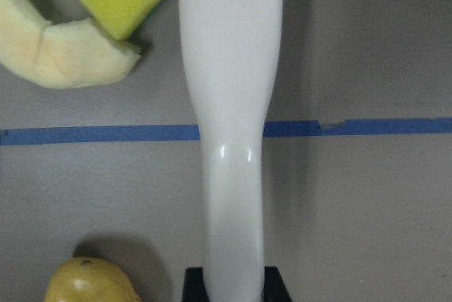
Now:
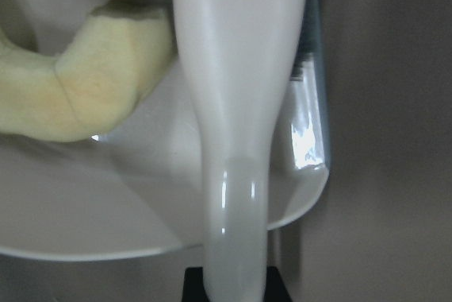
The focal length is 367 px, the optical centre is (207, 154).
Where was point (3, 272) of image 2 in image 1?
out of view
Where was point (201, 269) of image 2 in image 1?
on the gripper
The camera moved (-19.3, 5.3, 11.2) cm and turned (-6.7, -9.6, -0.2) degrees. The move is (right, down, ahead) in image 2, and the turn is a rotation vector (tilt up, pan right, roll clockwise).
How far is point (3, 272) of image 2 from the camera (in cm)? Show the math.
Match in image 1: out of view, so can't triangulate
Estimated depth ≈ 23.1 cm
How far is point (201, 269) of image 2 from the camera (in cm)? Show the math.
Match in image 1: it moves with the camera, so can't triangulate
Estimated depth ≈ 15.6 cm
